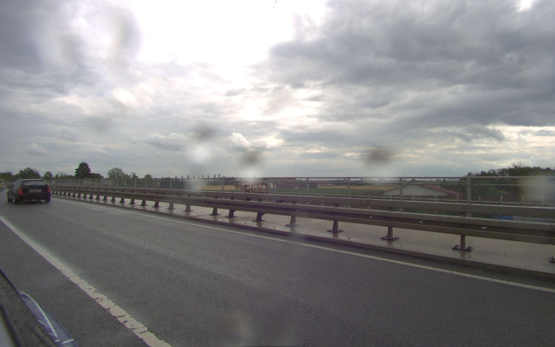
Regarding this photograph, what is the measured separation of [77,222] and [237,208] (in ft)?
17.6

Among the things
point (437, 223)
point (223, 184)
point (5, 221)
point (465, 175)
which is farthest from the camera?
point (223, 184)

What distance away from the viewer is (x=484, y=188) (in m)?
7.64

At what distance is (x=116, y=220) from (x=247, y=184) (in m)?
5.89

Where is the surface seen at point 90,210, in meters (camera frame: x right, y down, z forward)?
(-8.45, 1.68, 13.30)

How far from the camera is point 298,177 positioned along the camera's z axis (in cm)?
1180

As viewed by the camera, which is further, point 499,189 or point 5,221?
point 5,221

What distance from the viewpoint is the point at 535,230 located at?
4.48 m

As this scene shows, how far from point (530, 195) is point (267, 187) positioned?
36.8 meters

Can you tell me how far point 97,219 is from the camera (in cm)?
1005

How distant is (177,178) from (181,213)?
7.76m

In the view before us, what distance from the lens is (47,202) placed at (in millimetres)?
17887

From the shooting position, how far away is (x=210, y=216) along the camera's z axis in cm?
969

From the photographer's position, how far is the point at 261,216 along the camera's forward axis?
882cm

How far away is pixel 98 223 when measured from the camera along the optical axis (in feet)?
30.1

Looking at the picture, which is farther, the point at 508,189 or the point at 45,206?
the point at 45,206

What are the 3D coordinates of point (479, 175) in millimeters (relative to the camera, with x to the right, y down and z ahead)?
(5524, 67, 7734)

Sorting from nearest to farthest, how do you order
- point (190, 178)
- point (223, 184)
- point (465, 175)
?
point (465, 175), point (223, 184), point (190, 178)

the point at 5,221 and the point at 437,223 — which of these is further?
the point at 5,221

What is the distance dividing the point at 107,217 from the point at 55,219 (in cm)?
170

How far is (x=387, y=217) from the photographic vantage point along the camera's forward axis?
19.5ft

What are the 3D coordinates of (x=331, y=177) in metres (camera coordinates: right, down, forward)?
(2.17, 0.18, 10.75)

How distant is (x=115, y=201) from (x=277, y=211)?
42.0 feet
